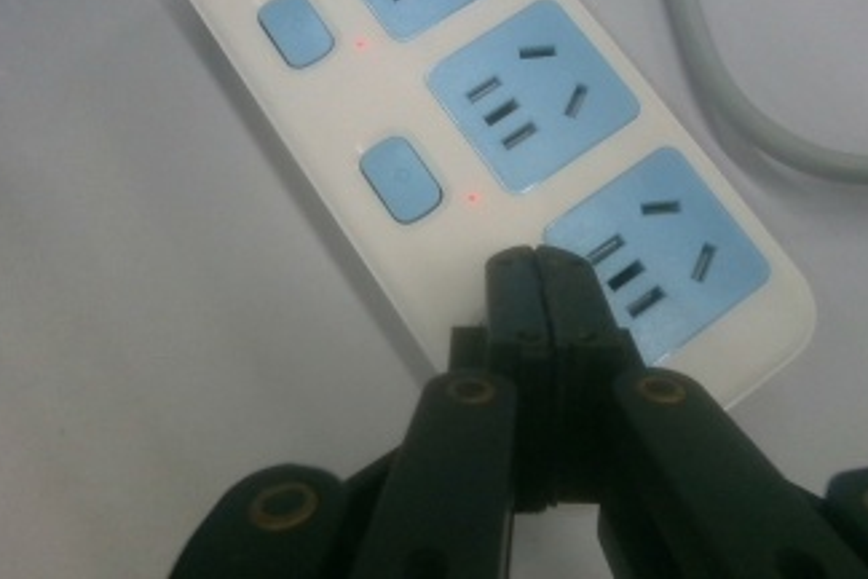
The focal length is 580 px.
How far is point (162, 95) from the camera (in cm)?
15.4
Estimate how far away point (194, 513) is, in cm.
13.5
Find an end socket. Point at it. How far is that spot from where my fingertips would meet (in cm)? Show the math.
Where the fingertips would meet: pixel (527, 291), depth ≈ 11.2 cm
End socket: pixel (657, 258), depth ≈ 11.6 cm
Forward = object depth − fingertip depth = 11.6 − 11.2 = 0.4 cm
Right of the fingertips ≈ 2.6 cm
Down from the fingertips ≈ -0.6 cm
Distance = √(forward² + right² + down²) = √(0.4² + 2.6² + (-0.6)²) = 2.7 cm
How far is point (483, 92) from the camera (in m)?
0.123
